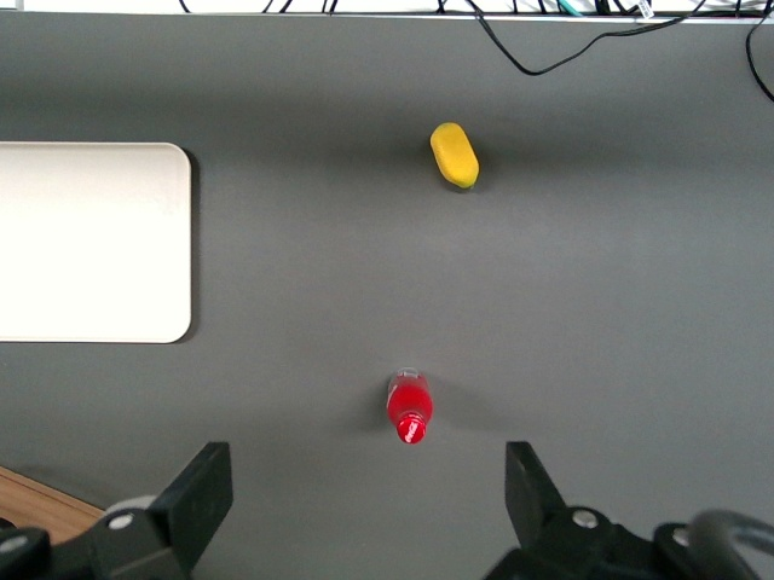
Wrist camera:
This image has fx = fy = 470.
The lateral shift required before the jaws line up with the bottle is 0.025 m to the right.
From where the picture was taken, the bottle is about 0.478 m away.
